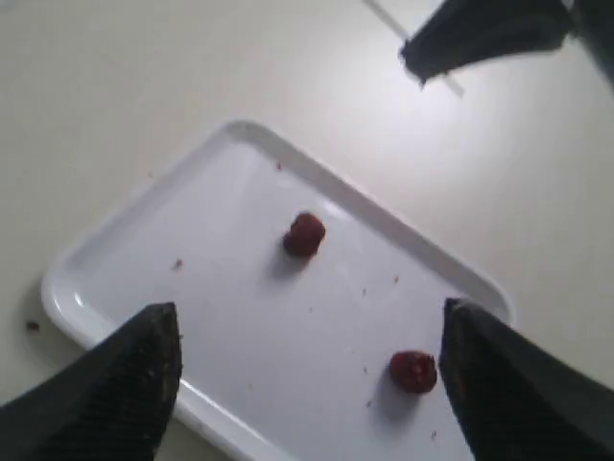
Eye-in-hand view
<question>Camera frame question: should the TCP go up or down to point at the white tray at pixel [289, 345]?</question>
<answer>Down</answer>
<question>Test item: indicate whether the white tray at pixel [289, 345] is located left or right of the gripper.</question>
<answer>Left</answer>
